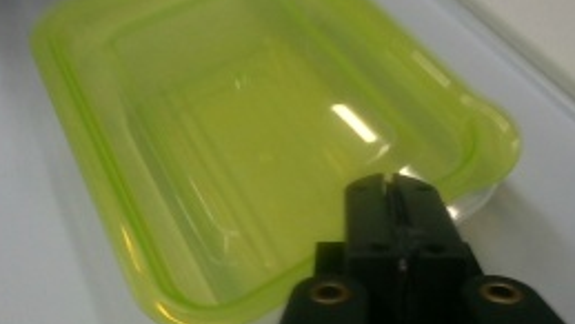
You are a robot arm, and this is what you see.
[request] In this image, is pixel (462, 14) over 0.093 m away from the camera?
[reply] yes
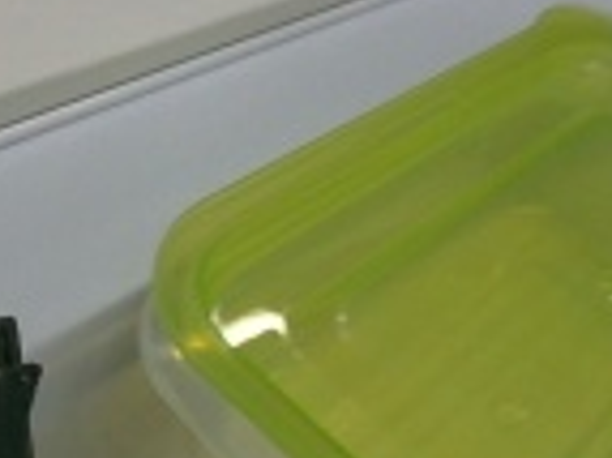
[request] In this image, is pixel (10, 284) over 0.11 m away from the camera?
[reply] yes
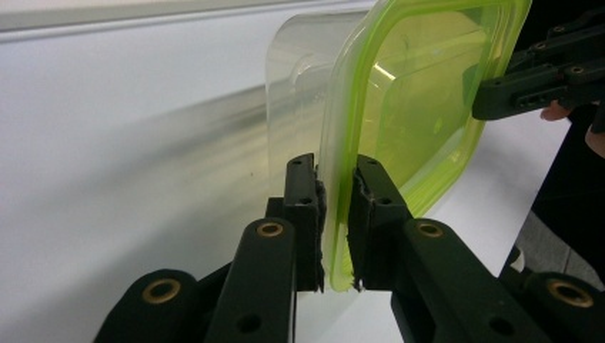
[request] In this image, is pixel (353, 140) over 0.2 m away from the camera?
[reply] no
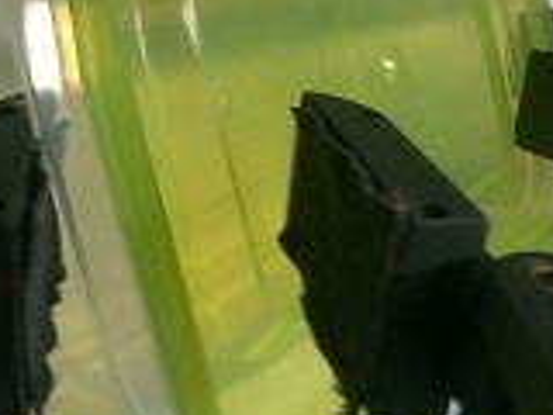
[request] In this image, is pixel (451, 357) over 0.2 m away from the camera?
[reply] no
